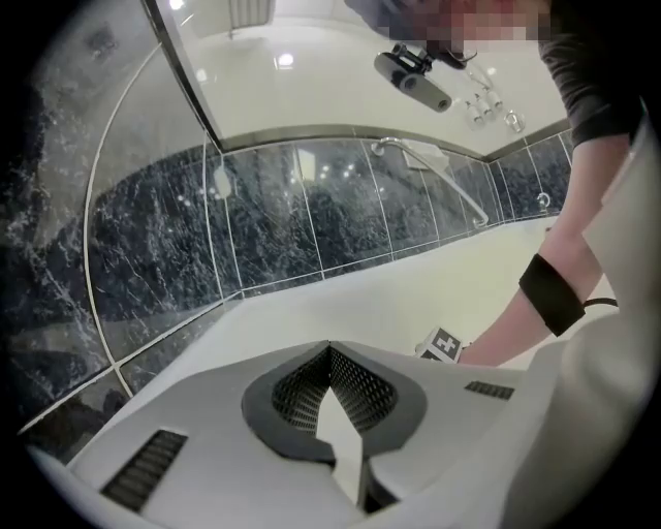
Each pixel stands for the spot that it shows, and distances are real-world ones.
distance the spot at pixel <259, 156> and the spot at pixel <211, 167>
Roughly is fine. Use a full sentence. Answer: The direct distance between the spot at pixel <259, 156> and the spot at pixel <211, 167> works out to 0.15 m.
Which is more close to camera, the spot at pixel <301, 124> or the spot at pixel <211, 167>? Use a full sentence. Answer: Looking at the spot at pixel <301, 124> and the spot at pixel <211, 167>, the camera sits closer to the spot at pixel <211, 167>.
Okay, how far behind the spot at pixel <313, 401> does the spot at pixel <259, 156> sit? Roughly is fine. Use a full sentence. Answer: Relative to the camera, the spot at pixel <259, 156> is deeper than the spot at pixel <313, 401> by 0.30 m.
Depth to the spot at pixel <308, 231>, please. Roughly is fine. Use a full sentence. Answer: The distance from the camera to the spot at pixel <308, 231> is 0.41 m.
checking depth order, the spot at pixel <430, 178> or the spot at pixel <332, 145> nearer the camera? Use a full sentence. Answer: Of the spot at pixel <430, 178> and the spot at pixel <332, 145>, the lower depth value goes to the spot at pixel <332, 145>.
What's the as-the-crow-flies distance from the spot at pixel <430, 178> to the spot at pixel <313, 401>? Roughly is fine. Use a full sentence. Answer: As the crow flies, the spot at pixel <430, 178> to the spot at pixel <313, 401> is 0.73 m.
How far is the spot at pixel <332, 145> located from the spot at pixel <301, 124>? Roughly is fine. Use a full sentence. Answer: Measured in 3D, the distance from the spot at pixel <332, 145> to the spot at pixel <301, 124> is 0.12 m.
